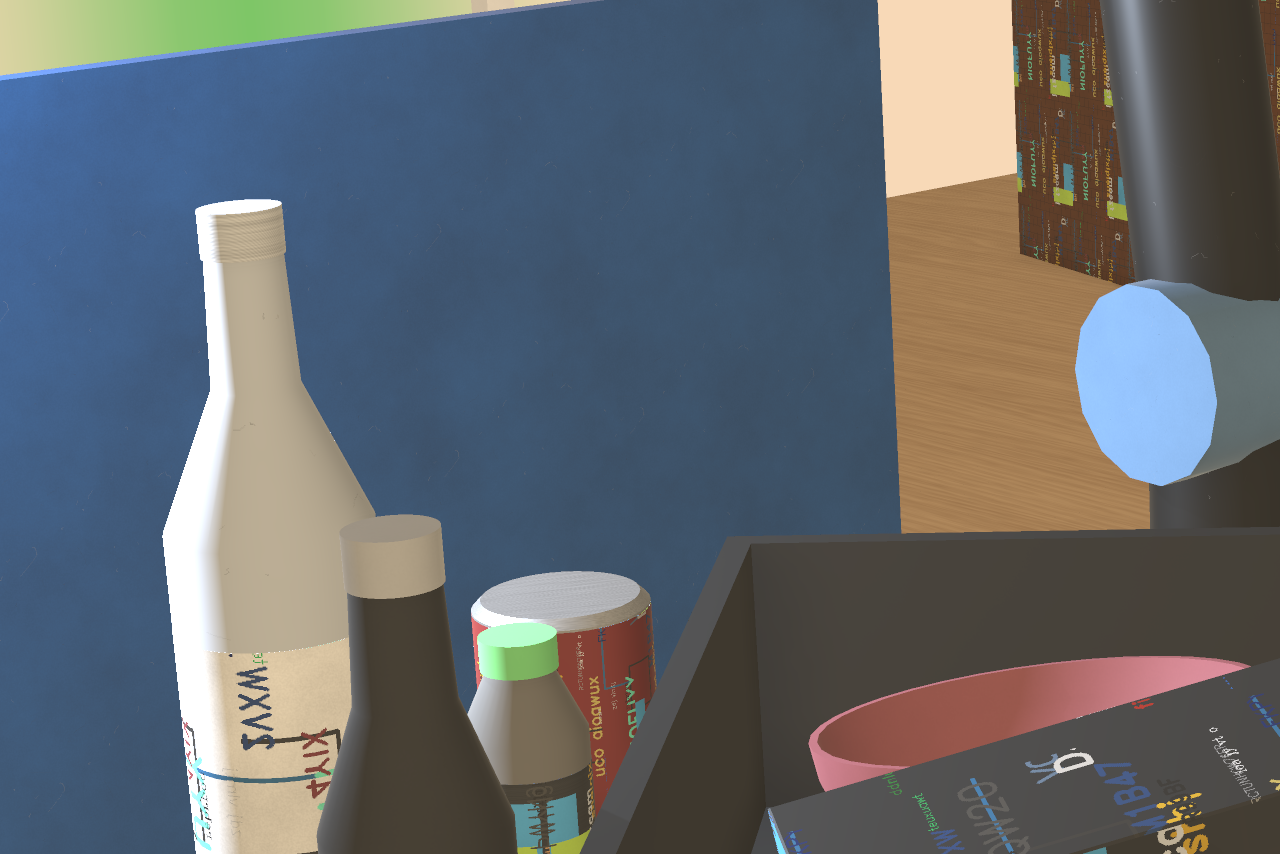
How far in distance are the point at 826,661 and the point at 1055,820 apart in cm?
37.5

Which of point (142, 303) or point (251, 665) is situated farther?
point (142, 303)

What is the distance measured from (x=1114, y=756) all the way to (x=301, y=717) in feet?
0.984

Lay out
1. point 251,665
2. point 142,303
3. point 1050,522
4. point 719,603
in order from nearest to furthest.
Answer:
point 251,665 < point 719,603 < point 142,303 < point 1050,522

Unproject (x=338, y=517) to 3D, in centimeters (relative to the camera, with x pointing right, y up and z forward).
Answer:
(-10.5, -3.2, 103.0)

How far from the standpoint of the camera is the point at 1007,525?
4181mm

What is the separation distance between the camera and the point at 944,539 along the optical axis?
1215 millimetres

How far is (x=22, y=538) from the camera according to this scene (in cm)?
141.9

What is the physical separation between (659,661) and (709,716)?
560mm

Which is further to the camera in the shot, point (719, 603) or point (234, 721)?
point (719, 603)

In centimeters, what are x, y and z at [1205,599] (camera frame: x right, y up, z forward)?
(23.1, -7.0, 120.2)

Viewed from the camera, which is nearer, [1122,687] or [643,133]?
[1122,687]

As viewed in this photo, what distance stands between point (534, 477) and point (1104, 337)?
42.6 cm

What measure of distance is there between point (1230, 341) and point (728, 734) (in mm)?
267

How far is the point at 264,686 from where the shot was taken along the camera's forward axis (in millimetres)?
1028

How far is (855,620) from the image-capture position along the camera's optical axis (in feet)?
4.029

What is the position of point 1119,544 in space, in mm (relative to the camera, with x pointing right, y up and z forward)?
(196, -48, 1202)

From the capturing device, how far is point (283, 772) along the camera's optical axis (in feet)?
3.396

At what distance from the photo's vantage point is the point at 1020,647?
48.02 inches

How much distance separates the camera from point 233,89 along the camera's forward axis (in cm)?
144.7

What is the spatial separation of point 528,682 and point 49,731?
0.427 metres

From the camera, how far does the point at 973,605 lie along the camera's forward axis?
3.997ft

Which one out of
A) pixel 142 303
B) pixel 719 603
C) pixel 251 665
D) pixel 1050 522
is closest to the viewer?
pixel 251 665
